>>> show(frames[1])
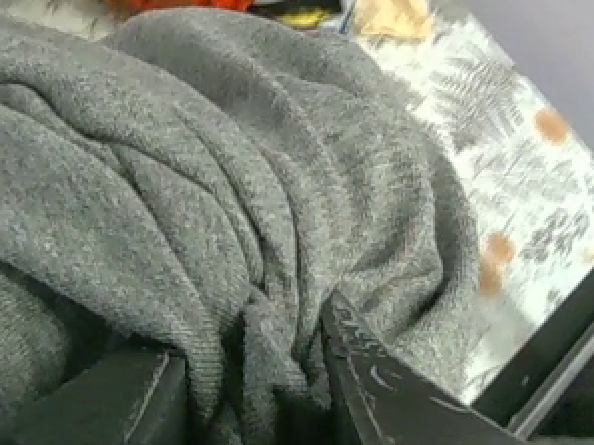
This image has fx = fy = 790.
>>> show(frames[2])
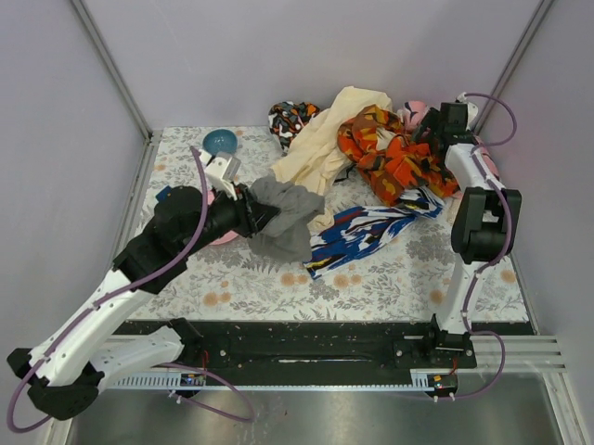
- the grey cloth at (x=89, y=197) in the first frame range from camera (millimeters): 111
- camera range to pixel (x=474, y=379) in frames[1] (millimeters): 613
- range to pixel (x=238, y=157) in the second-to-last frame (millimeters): 124
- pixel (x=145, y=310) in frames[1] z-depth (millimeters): 109
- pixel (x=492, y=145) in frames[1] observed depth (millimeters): 744
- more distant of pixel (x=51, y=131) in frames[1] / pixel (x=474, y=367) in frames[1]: pixel (x=474, y=367) in frames[1]
